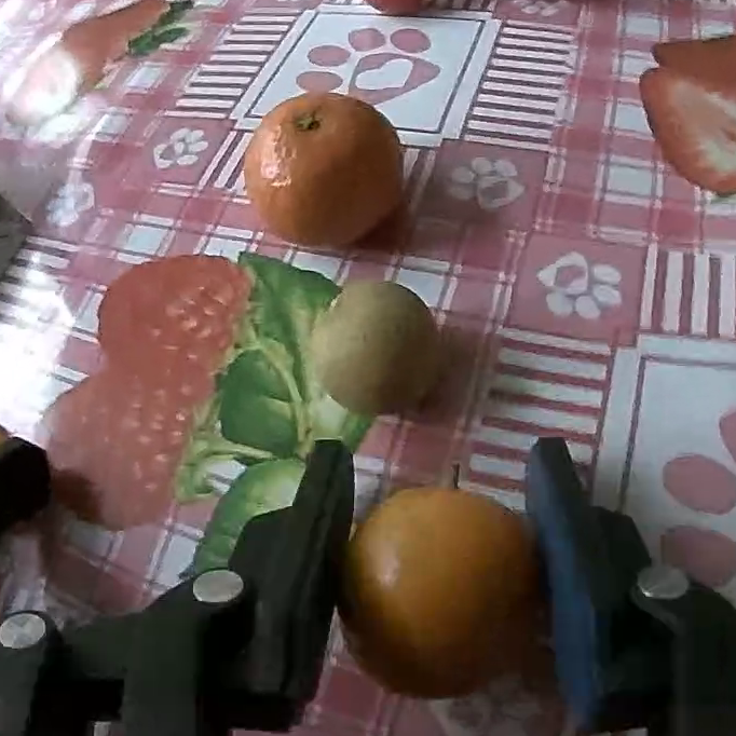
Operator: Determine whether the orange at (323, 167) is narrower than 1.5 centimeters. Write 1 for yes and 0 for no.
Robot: 0
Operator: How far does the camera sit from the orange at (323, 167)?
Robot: Depth: 5.7 inches.
